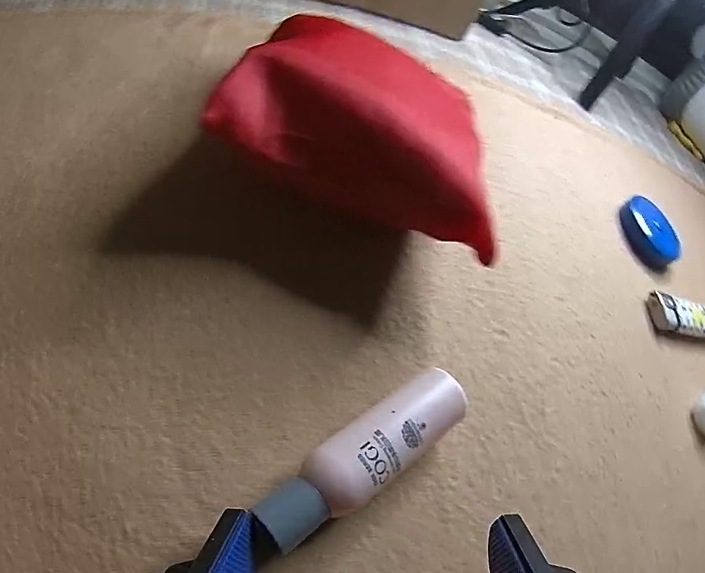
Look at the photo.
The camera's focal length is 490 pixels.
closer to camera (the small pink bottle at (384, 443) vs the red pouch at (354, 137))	small pink bottle
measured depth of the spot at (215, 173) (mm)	180
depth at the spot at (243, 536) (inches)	4.0
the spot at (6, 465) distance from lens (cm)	10.4
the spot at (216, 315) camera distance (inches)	5.9
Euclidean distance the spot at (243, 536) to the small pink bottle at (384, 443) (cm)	4.6
